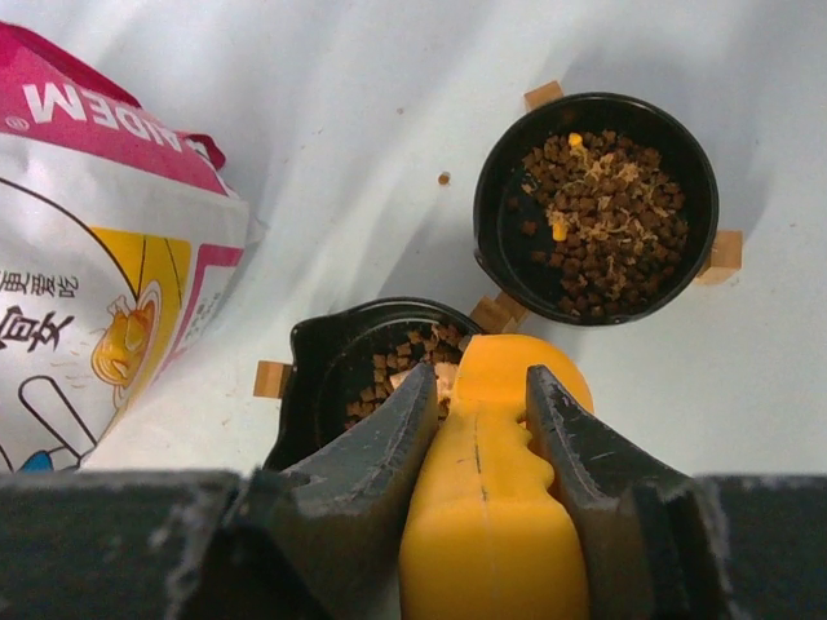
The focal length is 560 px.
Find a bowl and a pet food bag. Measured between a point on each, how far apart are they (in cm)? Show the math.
Bowl: at (595, 113), depth ≈ 30.5 cm
Pet food bag: at (89, 216), depth ≈ 23.3 cm
Difference in the image plane ≈ 23.8 cm
Depth difference = 30.5 − 23.3 = 7.2 cm
Total distance = √(difference in the image plane² + depth difference²) = √(23.8² + 7.2²) = 24.9 cm
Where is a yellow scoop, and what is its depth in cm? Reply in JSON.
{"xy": [492, 565], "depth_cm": 6.6}
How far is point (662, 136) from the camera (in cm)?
29.5
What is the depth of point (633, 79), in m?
0.35
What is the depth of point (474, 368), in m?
0.15
